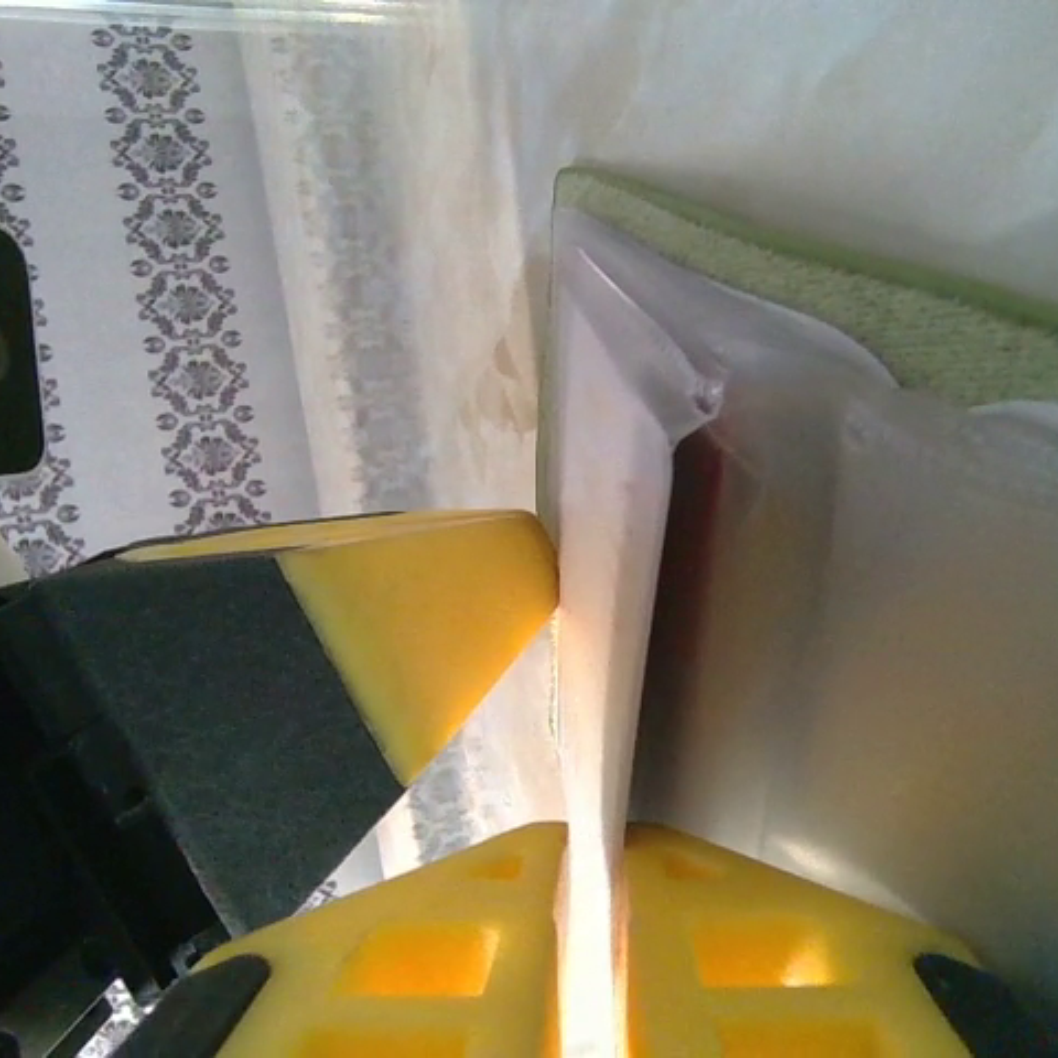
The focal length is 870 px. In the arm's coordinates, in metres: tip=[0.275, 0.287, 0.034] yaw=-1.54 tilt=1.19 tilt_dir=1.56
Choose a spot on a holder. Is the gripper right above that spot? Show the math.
Holder: pixel (942, 309)
Going straight down, the gripper lands at: (769, 813)
Gap right in the image ~ 0.014 m
Gap up in the image ~ 0.059 m
Image right, in the arm's axes = (cos(yaw), sin(yaw)) = (cos(-1.54), sin(-1.54)) = (0.031, -1.000)
Image up, in the arm's axes = (-sin(yaw), cos(yaw)) = (1.000, 0.031)
Move = gap right * image right + gap up * image up = 0.014 * (0.031, -1.000) + 0.059 * (1.000, 0.031) = (0.059, -0.012) m
New position = tip + move = (0.275, 0.287) + (0.059, -0.012) = (0.334, 0.275) m
Length of the move = sqrt(0.059**2 + (-0.012)**2) = 0.060 m
Lined up (within 0.02 m)? 0.060 >= 0.02, so no
